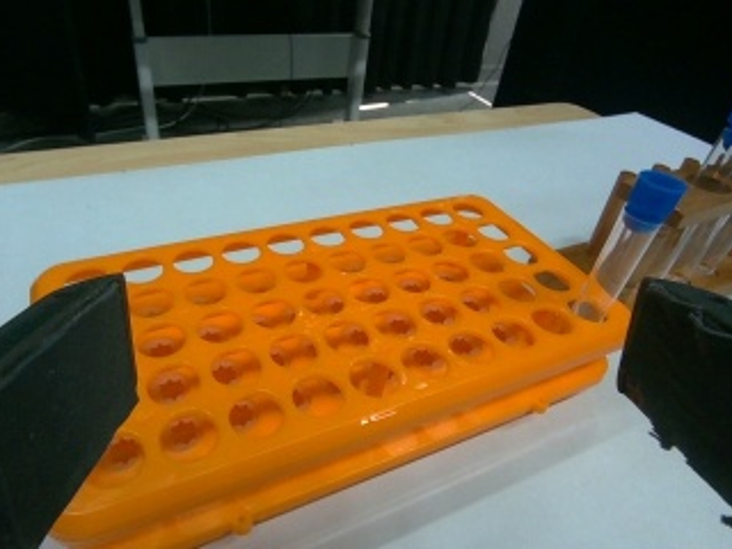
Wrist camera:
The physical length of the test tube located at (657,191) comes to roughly 69 mm.
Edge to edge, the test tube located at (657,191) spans 14 mm.
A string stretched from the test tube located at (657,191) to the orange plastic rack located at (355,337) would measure 123 mm.
